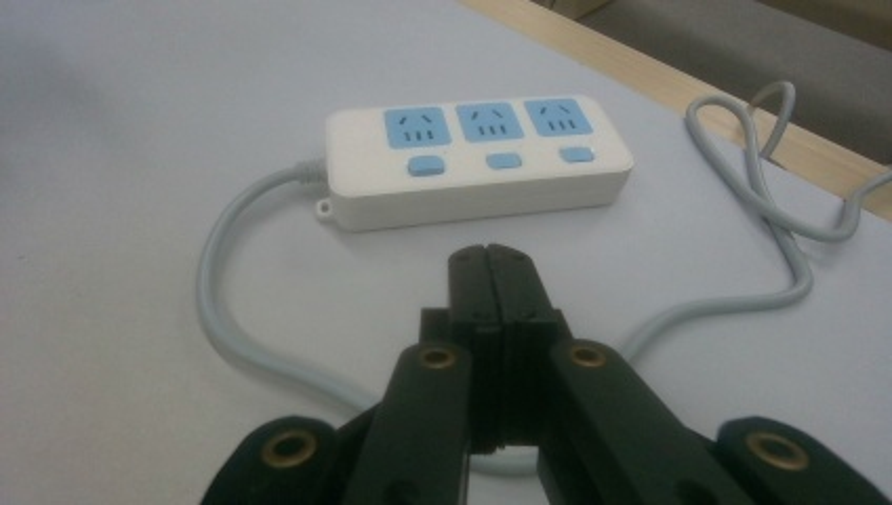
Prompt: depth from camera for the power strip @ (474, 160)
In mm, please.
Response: 243

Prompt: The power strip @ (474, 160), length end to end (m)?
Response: 0.164

